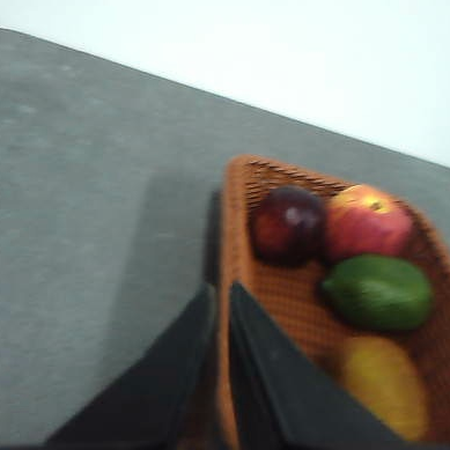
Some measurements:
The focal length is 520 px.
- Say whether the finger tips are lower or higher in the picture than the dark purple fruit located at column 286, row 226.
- In the picture, the finger tips appear lower than the dark purple fruit located at column 286, row 226.
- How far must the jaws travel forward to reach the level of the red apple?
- Along the gripper's pointing direction, the red apple lies ahead of the fingertips by 271 millimeters.
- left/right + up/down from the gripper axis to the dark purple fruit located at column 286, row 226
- In the gripper's frame, pointing the fingers straight at the dark purple fruit located at column 286, row 226 calls for a shift of 48 millimeters to the right and 110 millimeters down.
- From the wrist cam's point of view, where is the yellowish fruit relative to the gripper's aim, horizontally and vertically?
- Before approaching the yellowish fruit, the arm must first move 88 millimeters to the right and 145 millimeters down.
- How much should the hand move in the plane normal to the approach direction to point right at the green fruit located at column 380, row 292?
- The alignment correction needed for the green fruit located at column 380, row 292 in the gripper frame is 111 millimeters to the right and 140 millimeters down.
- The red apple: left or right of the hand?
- In this image, the red apple sits on the gripper's right.
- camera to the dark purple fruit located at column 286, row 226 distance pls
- The range from the camera to the dark purple fruit located at column 286, row 226 is 406 millimeters.
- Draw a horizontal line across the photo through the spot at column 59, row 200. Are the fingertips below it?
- Yes.
